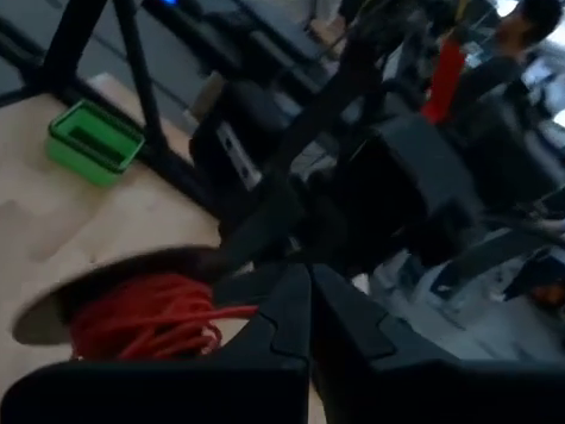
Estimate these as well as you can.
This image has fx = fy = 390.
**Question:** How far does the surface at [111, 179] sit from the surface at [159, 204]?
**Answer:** 10 cm.

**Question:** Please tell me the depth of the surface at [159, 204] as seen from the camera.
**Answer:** 64 cm.

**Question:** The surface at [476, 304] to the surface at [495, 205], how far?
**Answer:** 423 cm.

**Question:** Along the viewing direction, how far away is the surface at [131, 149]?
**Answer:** 62 cm.

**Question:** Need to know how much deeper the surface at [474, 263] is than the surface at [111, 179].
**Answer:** 145 cm.

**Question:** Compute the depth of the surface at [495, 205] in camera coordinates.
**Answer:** 21 cm.

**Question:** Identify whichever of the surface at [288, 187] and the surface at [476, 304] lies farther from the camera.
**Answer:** The surface at [476, 304].

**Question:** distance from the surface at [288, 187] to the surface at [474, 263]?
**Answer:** 209 cm.

